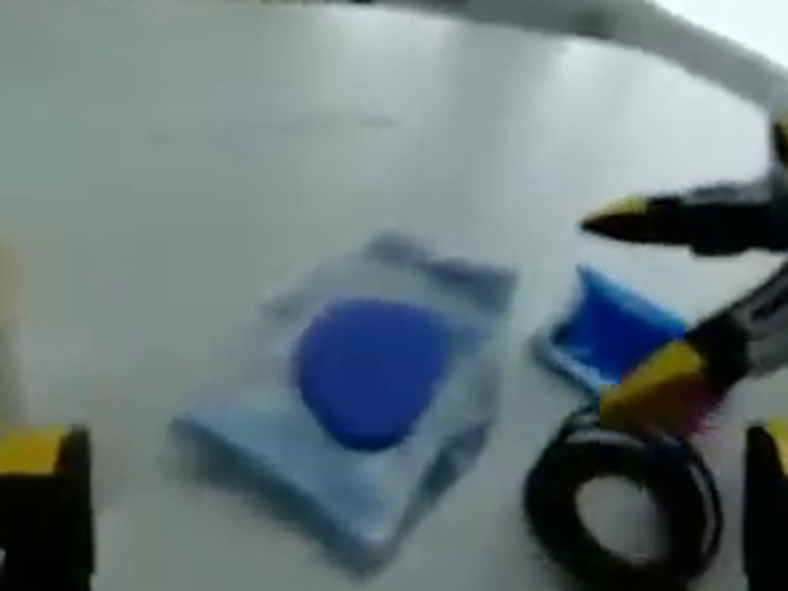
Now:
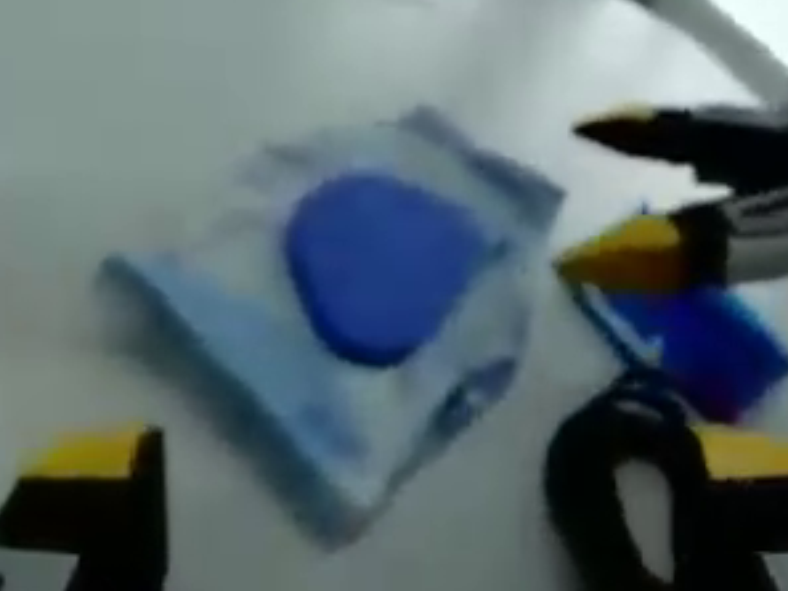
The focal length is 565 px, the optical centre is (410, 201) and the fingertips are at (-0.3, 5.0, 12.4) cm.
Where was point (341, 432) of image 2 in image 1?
[359, 499]
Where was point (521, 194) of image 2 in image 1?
[478, 287]
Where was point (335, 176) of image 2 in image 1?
[322, 310]
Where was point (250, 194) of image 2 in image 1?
[260, 345]
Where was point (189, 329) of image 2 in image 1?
[238, 450]
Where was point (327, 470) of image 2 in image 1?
[352, 527]
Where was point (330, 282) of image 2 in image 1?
[334, 394]
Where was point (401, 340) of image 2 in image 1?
[395, 426]
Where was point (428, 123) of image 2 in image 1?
[390, 246]
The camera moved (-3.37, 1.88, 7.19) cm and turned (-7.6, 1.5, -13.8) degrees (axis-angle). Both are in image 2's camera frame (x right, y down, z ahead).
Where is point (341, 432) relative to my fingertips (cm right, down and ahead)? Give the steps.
In image 1: (359, 499)
Lens distortion: too large to triangulate
Depth by eye ≈ 16.2 cm
Right of the camera ≈ -2.1 cm
Down from the camera ≈ 7.1 cm
Offset = (right, down, depth) - fingertips = (-2.1, 7.1, 16.2) - (-0.3, 5.0, 12.4) = (-1.8, 2.1, 3.8) cm
Between the fingers? no
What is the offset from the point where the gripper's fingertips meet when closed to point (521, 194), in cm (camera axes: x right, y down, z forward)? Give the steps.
In image 1: (478, 287)
Lens distortion: small
Without the rotation = (478, 287) rotated by (7.6, -1.5, 13.8) degrees = (449, 224)
Parallax in x = 449 - 521 = -72 px
Pixels from centre = 449 - 410 = 39 px
Depth = (focal length · move right - pixels from centre · move ahead) / parallax = (565 · (-3.37) - 39 · 7.19) / (-72) = (-1904.05 - 280.41) / (-72) = -2184.46 / (-72) = 30.3 cm
Right of the camera = (x - centre x) · depth / focal length = (521 - 410) · 30.3 / 565 = 6.0 cm
Down from the camera = (y - centre y) · depth / focal length = (194 - 201) · 30.3 / 565 = -0.4 cm
Offset = (right, down, depth) - fingertips = (6.0, -0.4, 30.3) - (-0.3, 5.0, 12.4) = (6.3, -5.4, 17.9) cm
Between the fingers? no
